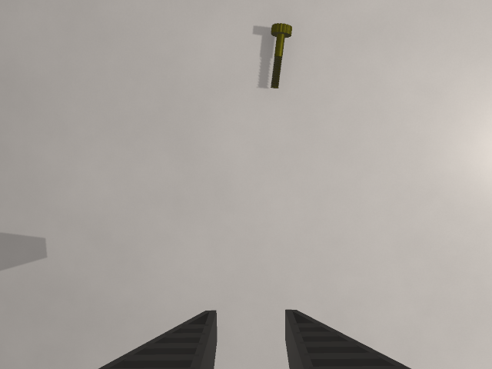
Question: How far above or below the gripper's pointing line is the bolt near <280, 36> in the wrist camera image? No need to be exact. Answer in a sentence.
Answer: Seen from the wrist camera, the bolt near <280, 36> sits off the gripper axis vertically, at 12 centimeters up.

Question: How far above or below the gripper's pointing line is the spot at pixel <157, 158> in the wrist camera image? No need to be exact. Answer in a sentence.
Answer: Seen from the wrist camera, the spot at pixel <157, 158> sits off the gripper axis vertically, at 5 centimeters up.

Question: How far above or below the gripper's pointing line is the spot at pixel <247, 222> in the wrist camera image? No need to be exact. Answer in a sentence.
Answer: Seen from the wrist camera, the spot at pixel <247, 222> sits off the gripper axis vertically, at 1 centimeter up.

Question: How far above or below the gripper's pointing line is the spot at pixel <213, 207> in the wrist camera image? No need to be exact. Answer in a sentence.
Answer: Seen from the wrist camera, the spot at pixel <213, 207> sits off the gripper axis vertically, at 2 centimeters up.

Question: How far do I need to slide sideways to line up with the bolt near <280, 36>? No need to be exact. Answer in a sentence.
Answer: The lateral move that lines the hand up with the bolt near <280, 36> is 2 centimeters right.

Question: Along the direction of approach, how far does the bolt near <280, 36> lie ahead of the tips? No need to be exact. Answer in a sentence.
Answer: The forward offset of the bolt near <280, 36> from the gripper's fingertips along the gripper's axis is 9 centimeters.

Question: Sideways, where's the spot at pixel <157, 158> compared to the fingertips? No need to be exact. Answer in a sentence.
Answer: The side offset from the fingertips to the spot at pixel <157, 158> works out to 6 centimeters left.

